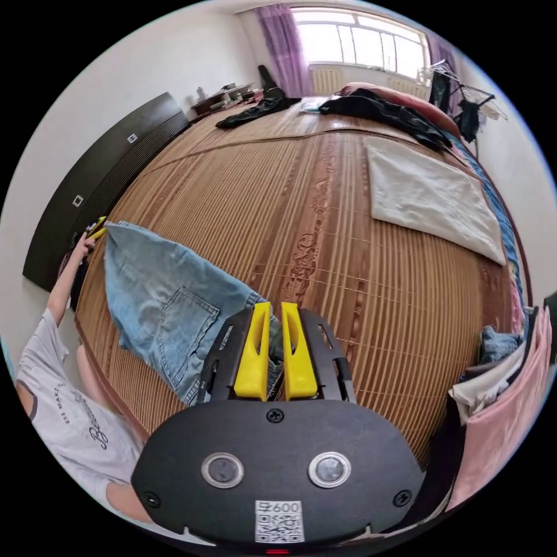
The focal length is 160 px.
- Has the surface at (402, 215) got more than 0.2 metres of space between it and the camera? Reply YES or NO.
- YES
